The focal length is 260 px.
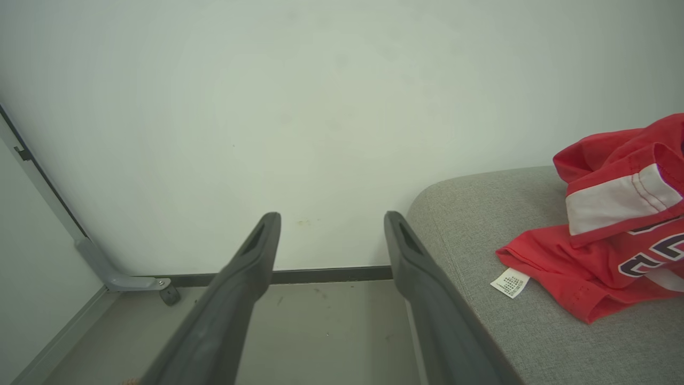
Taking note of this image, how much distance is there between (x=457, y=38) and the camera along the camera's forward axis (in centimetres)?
42.0

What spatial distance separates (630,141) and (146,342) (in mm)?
955

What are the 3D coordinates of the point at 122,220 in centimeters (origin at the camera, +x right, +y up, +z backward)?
(-58.9, -7.3, -68.3)

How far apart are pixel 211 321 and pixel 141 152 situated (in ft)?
2.224

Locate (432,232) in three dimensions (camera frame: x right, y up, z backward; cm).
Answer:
(13.4, -5.7, -38.2)

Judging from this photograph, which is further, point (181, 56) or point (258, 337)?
point (258, 337)

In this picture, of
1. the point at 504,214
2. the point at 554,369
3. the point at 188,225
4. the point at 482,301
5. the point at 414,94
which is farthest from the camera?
the point at 188,225

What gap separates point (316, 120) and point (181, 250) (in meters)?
0.541

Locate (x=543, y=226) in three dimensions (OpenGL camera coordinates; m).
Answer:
(0.240, -0.039, -0.302)

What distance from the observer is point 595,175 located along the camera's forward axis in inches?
8.62

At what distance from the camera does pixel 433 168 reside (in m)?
0.537

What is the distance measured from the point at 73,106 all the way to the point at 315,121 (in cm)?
53.0

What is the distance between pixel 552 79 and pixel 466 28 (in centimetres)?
17.7

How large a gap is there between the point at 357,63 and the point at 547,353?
457mm

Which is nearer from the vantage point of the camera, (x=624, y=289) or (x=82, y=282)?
(x=624, y=289)

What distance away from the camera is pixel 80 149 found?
23.03 inches

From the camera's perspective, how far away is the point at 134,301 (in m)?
0.761

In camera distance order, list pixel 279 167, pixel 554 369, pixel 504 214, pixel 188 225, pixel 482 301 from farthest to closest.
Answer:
1. pixel 188 225
2. pixel 279 167
3. pixel 504 214
4. pixel 482 301
5. pixel 554 369

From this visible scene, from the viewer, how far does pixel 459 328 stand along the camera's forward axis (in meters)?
0.063

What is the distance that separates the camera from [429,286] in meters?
0.075

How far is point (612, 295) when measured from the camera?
0.626 ft

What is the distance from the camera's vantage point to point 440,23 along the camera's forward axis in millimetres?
412
